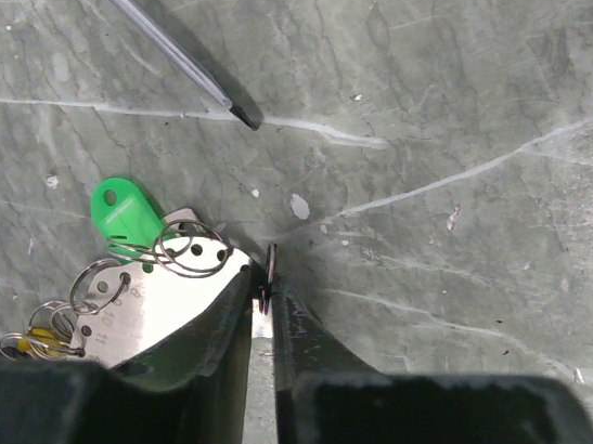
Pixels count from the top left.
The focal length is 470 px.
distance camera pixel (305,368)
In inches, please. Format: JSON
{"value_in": 3.0}

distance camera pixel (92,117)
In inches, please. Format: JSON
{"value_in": 6.4}

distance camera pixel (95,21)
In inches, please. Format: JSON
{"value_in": 6.2}

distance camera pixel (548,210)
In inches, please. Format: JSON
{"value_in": 5.3}

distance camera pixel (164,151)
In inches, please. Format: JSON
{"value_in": 6.3}

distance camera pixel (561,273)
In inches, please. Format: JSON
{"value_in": 5.4}

